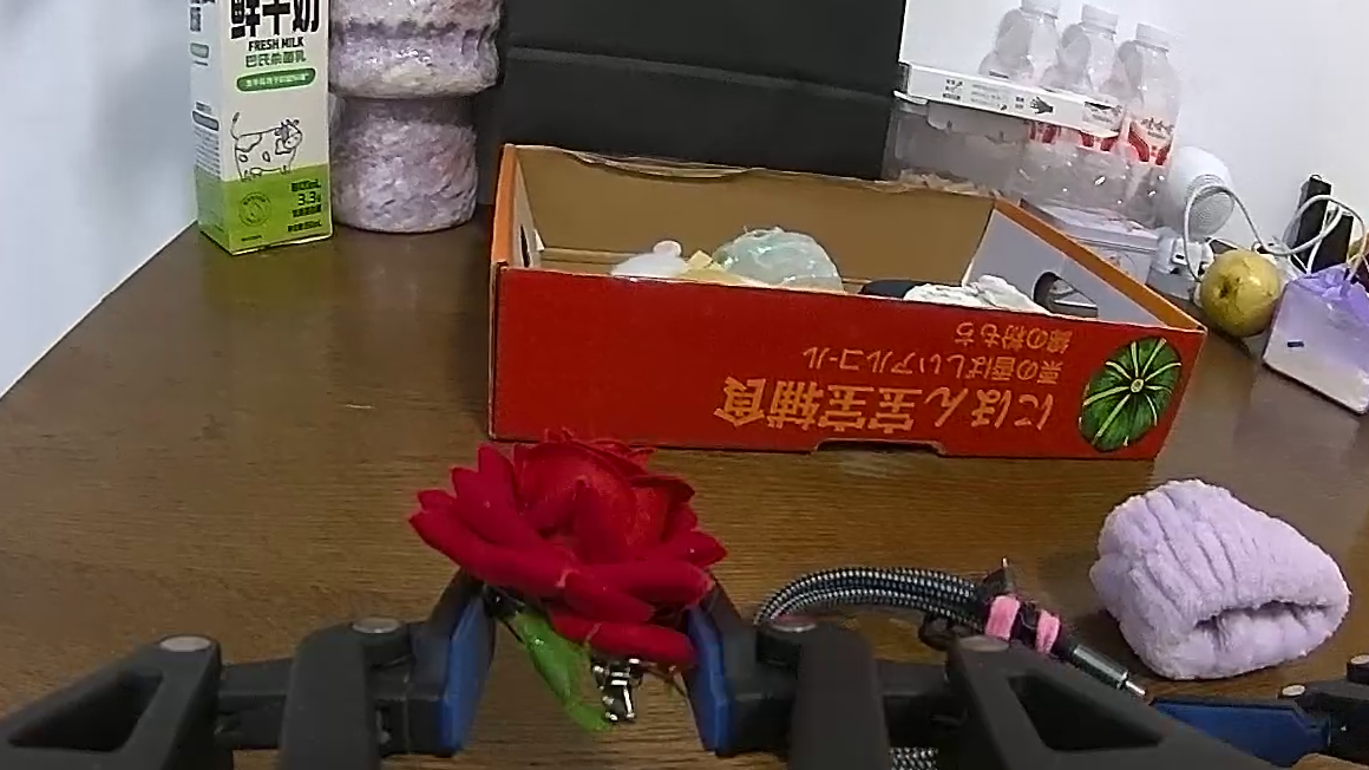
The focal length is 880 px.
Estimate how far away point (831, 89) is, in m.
0.540
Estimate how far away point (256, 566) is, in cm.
26.2
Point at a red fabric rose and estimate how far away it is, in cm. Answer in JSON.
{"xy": [575, 530], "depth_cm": 13.4}
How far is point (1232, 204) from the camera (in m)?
0.622
